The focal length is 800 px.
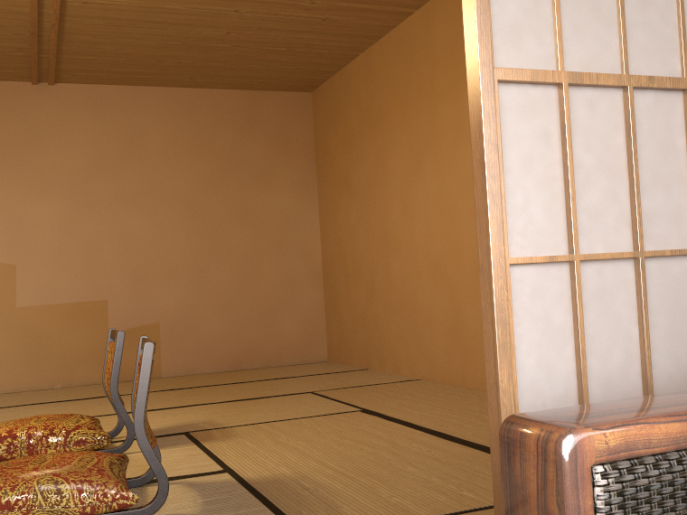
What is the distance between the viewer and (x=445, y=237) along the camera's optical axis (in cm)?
516

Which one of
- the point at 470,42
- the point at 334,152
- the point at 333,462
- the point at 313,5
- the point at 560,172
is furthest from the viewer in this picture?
the point at 334,152

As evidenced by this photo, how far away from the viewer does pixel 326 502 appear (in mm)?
2530

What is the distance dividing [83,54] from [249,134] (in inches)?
67.0

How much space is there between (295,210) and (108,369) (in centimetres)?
366

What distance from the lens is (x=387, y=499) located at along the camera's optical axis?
253 cm

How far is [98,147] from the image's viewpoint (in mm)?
6781

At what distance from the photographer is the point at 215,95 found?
7.16 m

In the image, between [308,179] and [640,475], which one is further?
[308,179]

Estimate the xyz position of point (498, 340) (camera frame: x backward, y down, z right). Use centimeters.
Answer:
(-122, 13, 24)

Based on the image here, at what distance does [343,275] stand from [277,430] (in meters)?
3.11

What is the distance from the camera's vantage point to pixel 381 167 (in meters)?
6.05

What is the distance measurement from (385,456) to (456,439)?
397mm

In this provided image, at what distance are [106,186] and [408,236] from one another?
2.72 metres

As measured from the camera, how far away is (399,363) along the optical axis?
5907 millimetres

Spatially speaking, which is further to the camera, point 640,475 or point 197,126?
point 197,126

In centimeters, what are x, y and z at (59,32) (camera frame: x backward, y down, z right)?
(-545, -151, -190)

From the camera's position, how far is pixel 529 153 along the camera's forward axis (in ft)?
9.48

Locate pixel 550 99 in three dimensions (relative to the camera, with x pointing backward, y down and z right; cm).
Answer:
(-285, -56, 74)

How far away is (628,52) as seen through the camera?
320cm

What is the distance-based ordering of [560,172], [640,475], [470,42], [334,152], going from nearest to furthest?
1. [640,475]
2. [470,42]
3. [560,172]
4. [334,152]

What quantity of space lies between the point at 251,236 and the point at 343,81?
1.59 m

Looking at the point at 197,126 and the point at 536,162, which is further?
the point at 197,126
